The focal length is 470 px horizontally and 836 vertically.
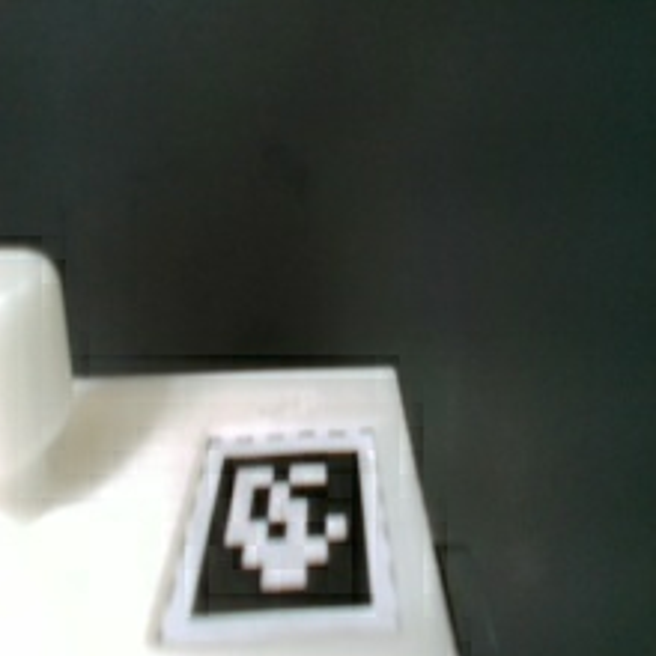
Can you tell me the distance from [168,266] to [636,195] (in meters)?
0.136

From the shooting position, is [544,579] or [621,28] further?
[544,579]

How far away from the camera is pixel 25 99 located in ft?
0.427

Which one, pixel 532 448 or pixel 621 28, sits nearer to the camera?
pixel 621 28

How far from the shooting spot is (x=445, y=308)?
141mm

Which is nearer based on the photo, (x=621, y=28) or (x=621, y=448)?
(x=621, y=28)

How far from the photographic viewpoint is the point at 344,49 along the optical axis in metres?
0.127

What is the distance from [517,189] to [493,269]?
0.014 metres

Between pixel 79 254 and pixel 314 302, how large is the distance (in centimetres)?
6.9

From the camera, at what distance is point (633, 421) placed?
0.149 m

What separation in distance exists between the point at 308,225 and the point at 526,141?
0.063 meters

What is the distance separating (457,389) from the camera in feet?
0.481

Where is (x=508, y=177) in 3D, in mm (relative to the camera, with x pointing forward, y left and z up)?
(134, -51, 24)

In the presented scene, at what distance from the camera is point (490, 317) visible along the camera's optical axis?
142 mm

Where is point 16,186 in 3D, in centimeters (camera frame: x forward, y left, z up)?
(13.5, 8.8, 2.3)

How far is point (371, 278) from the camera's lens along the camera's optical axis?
0.458 ft

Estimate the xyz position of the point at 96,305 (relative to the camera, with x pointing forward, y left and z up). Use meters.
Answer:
(0.142, 0.069, 0.004)

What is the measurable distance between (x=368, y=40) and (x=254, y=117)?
0.033 metres

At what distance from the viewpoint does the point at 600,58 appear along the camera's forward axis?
0.417 feet

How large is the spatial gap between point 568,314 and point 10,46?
16.4 cm

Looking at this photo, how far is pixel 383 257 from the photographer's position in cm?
13.8
